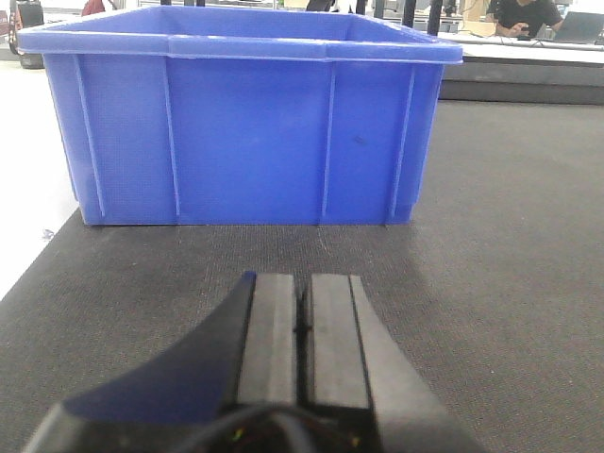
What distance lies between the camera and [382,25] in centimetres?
56.7

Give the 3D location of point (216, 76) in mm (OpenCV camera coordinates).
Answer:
(-59, -103, 371)

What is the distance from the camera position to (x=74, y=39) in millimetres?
345

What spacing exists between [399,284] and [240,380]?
1.005 feet

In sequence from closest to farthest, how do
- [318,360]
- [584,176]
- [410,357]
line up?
[318,360], [410,357], [584,176]

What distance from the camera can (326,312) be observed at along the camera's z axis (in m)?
0.098

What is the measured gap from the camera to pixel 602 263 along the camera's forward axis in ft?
1.341

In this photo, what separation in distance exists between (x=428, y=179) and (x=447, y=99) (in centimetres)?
48.6

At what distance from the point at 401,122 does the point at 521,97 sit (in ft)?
2.349

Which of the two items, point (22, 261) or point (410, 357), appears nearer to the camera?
point (410, 357)

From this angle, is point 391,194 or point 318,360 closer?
point 318,360

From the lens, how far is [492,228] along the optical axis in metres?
0.461

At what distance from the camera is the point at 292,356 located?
0.083 m

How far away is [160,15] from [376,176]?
47.9cm

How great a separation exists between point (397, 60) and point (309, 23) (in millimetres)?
444

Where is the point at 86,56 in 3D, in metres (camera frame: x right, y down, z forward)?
(-0.155, -0.113, 0.355)

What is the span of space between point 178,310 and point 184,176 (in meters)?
0.131

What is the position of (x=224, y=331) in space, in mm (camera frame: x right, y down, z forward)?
(-13, 24, 90)

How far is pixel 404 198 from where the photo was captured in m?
0.442

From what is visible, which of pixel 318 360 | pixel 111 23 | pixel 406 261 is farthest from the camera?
pixel 111 23

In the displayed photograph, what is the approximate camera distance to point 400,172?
0.428 m

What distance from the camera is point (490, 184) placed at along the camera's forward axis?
0.571 meters

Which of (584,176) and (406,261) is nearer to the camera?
(406,261)
